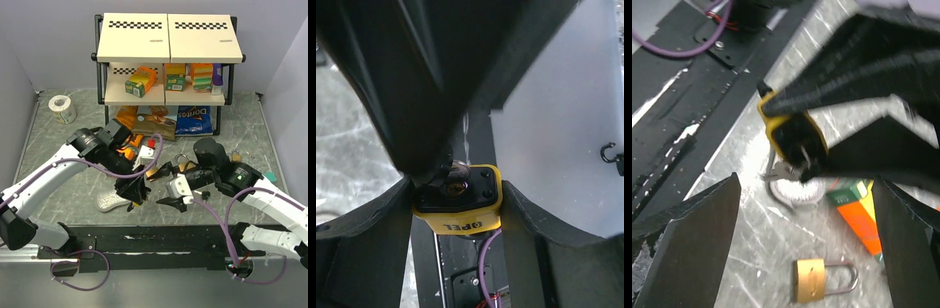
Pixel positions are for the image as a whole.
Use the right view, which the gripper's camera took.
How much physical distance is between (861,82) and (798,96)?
3.8 centimetres

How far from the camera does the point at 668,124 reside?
1.276ft

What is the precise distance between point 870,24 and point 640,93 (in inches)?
12.95

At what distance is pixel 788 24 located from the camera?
0.528m

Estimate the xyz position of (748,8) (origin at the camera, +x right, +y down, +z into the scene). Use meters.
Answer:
(-0.055, -0.217, 0.429)

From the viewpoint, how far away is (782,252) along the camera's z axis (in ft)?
1.367

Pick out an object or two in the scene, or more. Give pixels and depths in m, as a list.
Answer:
- yellow padlock [811,281]: 0.408 m
- orange-green box [857,217]: 0.445 m

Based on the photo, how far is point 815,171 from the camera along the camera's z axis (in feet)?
0.577

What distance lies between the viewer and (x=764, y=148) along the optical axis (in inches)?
17.45

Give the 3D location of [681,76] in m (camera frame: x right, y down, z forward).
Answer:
(-0.143, -0.107, 0.410)

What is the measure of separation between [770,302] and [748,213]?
0.403 ft

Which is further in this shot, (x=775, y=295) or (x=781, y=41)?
(x=781, y=41)

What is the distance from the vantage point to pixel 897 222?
10.2 cm

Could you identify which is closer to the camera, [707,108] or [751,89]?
[707,108]

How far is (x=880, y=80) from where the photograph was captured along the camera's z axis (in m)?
0.121

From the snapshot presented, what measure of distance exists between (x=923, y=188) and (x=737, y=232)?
0.293 meters

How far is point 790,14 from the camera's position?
1.758 ft
